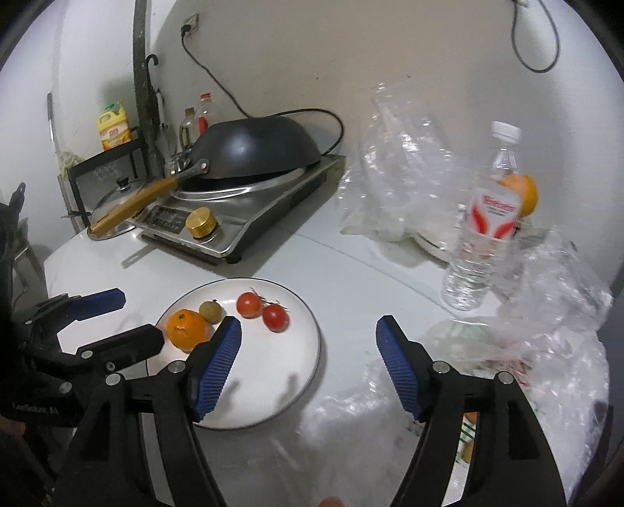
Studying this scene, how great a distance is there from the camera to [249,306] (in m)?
0.25

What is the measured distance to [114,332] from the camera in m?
0.24

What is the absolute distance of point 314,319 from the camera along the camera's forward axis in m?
0.23

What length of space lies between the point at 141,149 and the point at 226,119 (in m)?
0.47

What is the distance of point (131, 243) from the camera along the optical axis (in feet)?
1.39

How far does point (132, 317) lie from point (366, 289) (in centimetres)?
32.7

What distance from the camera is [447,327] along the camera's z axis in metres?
0.17

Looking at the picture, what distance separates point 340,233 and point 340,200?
6.9 centimetres

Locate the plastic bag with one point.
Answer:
(546, 339)

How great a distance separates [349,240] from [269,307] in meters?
0.20

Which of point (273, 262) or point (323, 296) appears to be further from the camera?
point (273, 262)

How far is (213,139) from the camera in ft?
1.31

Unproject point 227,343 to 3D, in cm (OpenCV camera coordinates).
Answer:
(-3.6, 3.9, 9.7)

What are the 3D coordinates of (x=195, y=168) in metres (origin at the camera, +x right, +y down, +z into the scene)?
(-0.209, -0.160, 0.388)

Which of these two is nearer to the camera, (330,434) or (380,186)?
(330,434)

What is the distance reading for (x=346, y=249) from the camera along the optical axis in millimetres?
375

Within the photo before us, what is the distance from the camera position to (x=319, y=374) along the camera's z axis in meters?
0.21

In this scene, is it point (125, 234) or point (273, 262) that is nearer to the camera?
point (273, 262)
